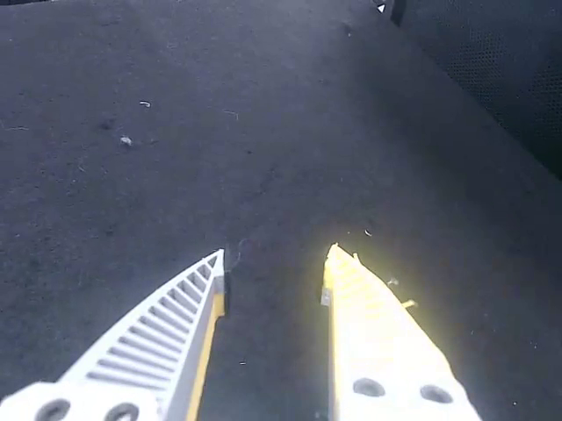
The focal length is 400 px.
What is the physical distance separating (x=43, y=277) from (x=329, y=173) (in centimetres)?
20.9

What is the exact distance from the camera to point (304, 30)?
43.2 centimetres

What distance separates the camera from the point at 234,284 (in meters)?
0.249

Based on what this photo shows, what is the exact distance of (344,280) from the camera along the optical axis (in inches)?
4.63

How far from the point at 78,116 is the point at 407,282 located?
0.870 feet

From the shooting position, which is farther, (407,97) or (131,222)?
(407,97)

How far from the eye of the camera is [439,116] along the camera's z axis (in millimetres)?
400

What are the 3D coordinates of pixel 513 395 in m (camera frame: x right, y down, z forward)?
(0.153, 0.120, 0.251)

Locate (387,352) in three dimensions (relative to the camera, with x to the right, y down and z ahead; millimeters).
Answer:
(25, 32, 87)

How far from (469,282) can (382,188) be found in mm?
94

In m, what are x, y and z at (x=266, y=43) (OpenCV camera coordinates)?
(-0.004, -0.162, 0.400)

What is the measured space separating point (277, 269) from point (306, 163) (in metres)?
0.099

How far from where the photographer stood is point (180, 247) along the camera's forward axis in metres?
0.255

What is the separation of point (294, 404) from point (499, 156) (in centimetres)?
30.6

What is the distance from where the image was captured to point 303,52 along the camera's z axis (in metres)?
0.408

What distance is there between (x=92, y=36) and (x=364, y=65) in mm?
263

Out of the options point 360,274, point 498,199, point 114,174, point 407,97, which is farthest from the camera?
point 407,97

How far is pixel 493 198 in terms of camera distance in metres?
0.350

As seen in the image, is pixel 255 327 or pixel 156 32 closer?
pixel 255 327

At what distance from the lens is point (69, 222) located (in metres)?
0.247

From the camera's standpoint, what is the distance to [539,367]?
0.265m

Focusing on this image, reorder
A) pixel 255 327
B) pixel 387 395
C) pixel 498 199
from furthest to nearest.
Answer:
pixel 498 199 > pixel 255 327 > pixel 387 395
